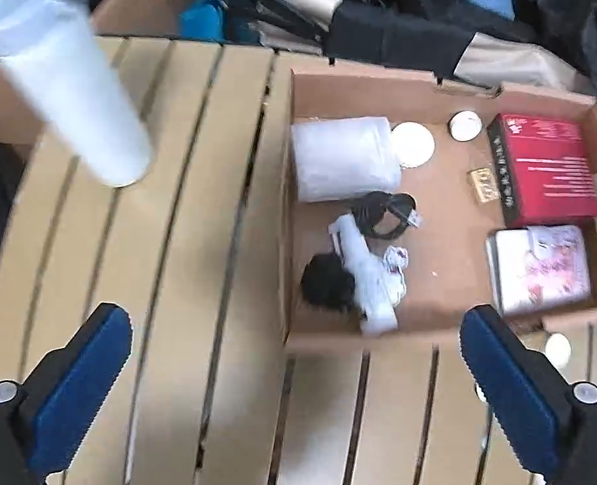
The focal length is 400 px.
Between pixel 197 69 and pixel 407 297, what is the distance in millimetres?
297

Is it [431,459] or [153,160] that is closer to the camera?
[431,459]

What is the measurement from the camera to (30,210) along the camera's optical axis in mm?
329

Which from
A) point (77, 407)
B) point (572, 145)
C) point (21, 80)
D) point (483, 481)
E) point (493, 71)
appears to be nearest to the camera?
point (77, 407)

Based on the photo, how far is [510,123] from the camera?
1.075 feet

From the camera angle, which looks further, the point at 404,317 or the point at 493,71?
the point at 493,71

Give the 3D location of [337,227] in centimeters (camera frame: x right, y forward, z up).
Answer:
(3.1, 32.1, 1.2)

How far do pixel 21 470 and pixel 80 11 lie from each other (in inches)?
8.70

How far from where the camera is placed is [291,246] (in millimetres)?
319

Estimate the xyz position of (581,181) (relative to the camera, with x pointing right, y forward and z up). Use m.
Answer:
(0.273, 0.317, 0.049)

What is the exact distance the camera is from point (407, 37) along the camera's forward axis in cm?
40.8

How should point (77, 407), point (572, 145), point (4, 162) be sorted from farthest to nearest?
point (4, 162) > point (572, 145) > point (77, 407)

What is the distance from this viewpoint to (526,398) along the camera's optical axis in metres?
0.072

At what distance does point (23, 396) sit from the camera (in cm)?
6.5

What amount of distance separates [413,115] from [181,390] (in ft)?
1.016

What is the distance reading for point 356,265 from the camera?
30.6cm

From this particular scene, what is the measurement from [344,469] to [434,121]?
12.48 inches

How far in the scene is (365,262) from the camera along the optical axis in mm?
307

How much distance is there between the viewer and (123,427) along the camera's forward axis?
0.287 metres

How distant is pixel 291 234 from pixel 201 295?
8.8 cm

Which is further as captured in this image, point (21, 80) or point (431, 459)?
point (431, 459)

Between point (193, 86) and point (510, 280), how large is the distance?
347 millimetres

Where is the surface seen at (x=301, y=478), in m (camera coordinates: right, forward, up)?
(0.003, 0.284, -0.190)
